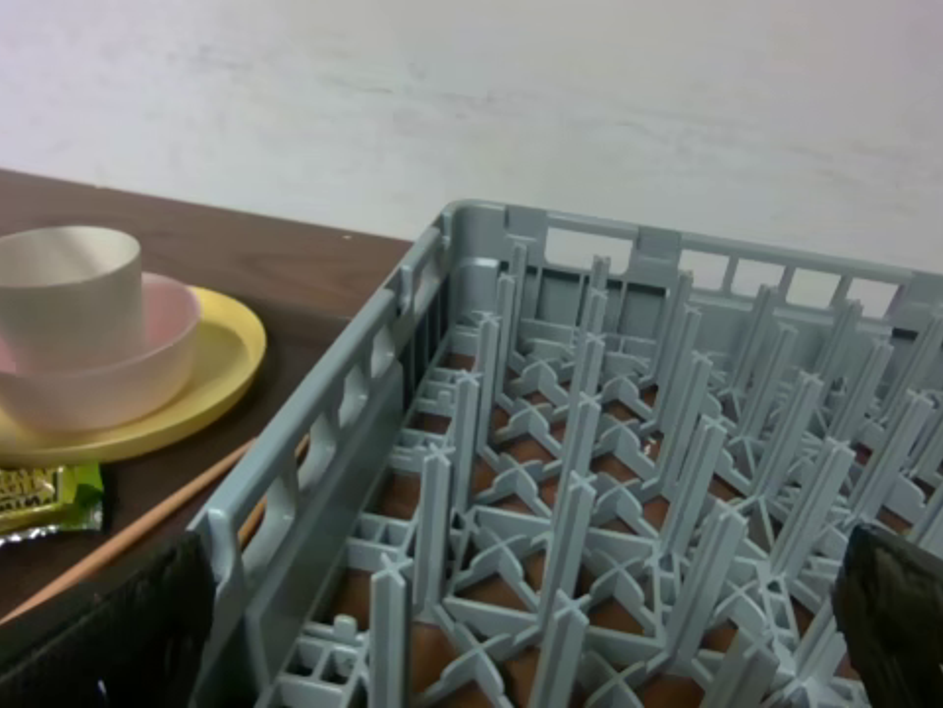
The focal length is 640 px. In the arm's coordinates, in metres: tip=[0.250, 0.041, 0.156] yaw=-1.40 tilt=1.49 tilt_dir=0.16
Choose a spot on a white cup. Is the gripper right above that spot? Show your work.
White cup: pixel (75, 307)
Where the gripper would land: below the image
Offset right in the image ~ -0.205 m
Offset up in the image ~ 0.209 m
Image right, in the arm's axes = (cos(yaw), sin(yaw)) = (cos(-1.40), sin(-1.40)) = (0.170, -0.985)
Image up, in the arm's axes = (-sin(yaw), cos(yaw)) = (0.985, 0.170)
Move = offset right * image right + offset up * image up = -0.205 * (0.170, -0.985) + 0.209 * (0.985, 0.170) = (0.171, 0.237) m
Goal = tip + move = (0.250, 0.041) + (0.171, 0.237) = (0.421, 0.278) m
Length of the move = sqrt(0.171**2 + 0.237**2) = 0.292 m
Lined up (within 0.02 m)? 0.292 >= 0.02, so no
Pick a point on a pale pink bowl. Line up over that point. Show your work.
Pale pink bowl: pixel (97, 396)
Where the gripper would land: below the image
Offset right in the image ~ -0.204 m
Offset up in the image ~ 0.205 m
Image right, in the arm's axes = (cos(yaw), sin(yaw)) = (cos(-1.40), sin(-1.40)) = (0.170, -0.985)
Image up, in the arm's axes = (-sin(yaw), cos(yaw)) = (0.985, 0.170)
Move = offset right * image right + offset up * image up = -0.204 * (0.170, -0.985) + 0.205 * (0.985, 0.170) = (0.167, 0.236) m
Goal = tip + move = (0.250, 0.041) + (0.167, 0.236) = (0.417, 0.277) m
Length of the move = sqrt(0.167**2 + 0.236**2) = 0.289 m
Lined up already (within 0.02 m)? 0.289 >= 0.02, so no
